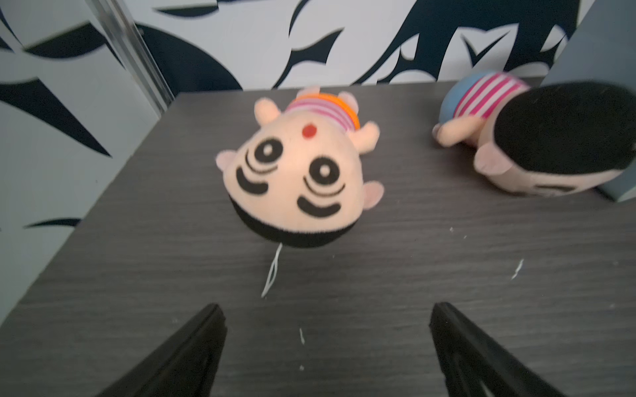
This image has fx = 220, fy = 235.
Q: Tell me which way, left or right, the TCP should go for the plush toy at (553, 137).
A: right
Q: How far in front of the tool tip does the plush toy at (553, 137) sit along the gripper's axis, ignoring sideways offset? [inches] No need to be exact. Leave out the unit.
A: 4
